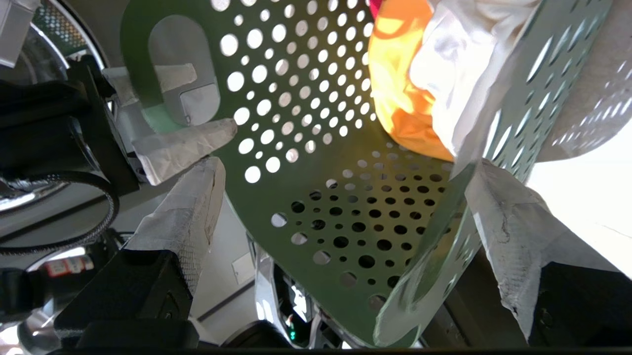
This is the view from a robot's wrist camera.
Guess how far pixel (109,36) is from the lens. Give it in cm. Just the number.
72.6
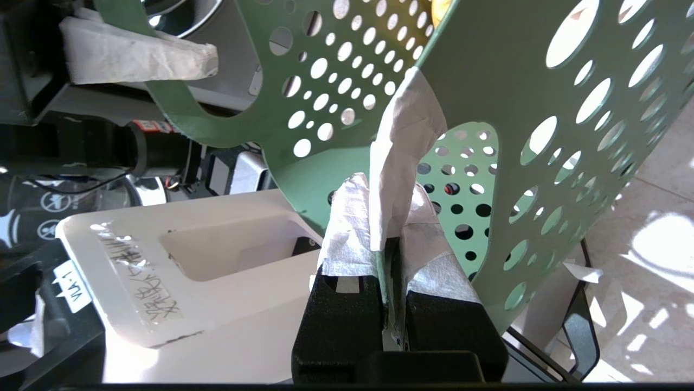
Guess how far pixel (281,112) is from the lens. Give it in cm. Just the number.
24.6
